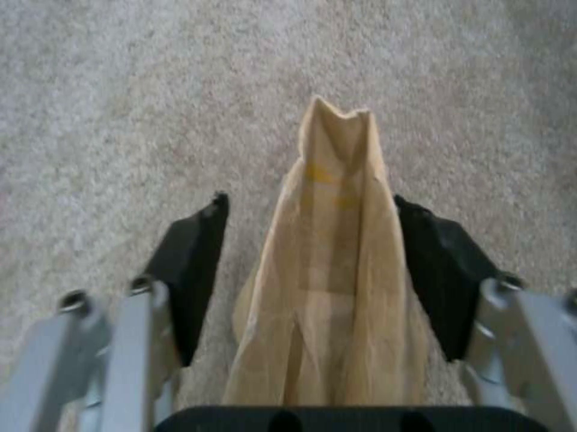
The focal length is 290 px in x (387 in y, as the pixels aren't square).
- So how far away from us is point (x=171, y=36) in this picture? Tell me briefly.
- It's about 0.20 meters away.
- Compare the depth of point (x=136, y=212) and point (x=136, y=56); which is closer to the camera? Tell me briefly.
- Point (x=136, y=212) is closer.
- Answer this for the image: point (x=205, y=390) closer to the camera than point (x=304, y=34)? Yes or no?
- Yes
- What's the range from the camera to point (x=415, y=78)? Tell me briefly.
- Estimated at 0.20 meters.
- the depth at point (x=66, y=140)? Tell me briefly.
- 0.17 meters or so.
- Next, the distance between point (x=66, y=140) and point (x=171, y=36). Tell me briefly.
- It's about 0.08 meters.
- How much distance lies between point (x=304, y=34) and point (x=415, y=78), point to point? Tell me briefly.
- Best guess: 0.08 meters.
